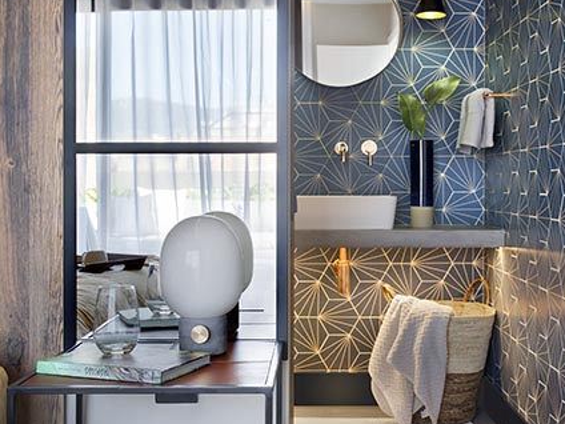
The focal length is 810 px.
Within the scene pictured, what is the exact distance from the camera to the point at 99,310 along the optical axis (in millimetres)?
1871

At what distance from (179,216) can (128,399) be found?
0.48 metres

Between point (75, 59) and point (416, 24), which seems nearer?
point (75, 59)

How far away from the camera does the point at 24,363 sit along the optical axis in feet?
6.71

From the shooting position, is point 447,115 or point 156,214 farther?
point 447,115

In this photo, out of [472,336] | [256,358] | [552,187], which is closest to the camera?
[256,358]

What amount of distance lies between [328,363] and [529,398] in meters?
1.12

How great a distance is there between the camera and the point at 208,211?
204cm

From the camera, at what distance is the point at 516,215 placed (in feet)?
11.2

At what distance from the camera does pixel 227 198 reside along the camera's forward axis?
2050 millimetres

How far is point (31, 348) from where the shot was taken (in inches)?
80.3

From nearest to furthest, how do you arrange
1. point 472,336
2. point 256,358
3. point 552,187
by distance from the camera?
point 256,358 < point 552,187 < point 472,336

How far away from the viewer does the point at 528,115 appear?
10.6ft

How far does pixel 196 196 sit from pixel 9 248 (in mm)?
484

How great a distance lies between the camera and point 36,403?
2033 mm

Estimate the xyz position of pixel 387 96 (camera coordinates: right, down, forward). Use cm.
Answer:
(52, -57, 397)

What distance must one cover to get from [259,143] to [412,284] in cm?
216

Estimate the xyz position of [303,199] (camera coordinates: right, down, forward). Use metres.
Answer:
(0.09, -0.06, 3.51)

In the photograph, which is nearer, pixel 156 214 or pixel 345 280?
pixel 156 214

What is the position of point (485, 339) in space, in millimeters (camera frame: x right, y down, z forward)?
(911, 570, 3599)

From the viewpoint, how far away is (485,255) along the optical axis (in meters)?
3.93

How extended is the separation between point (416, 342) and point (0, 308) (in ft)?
6.54

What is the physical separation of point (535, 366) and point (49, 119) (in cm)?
207
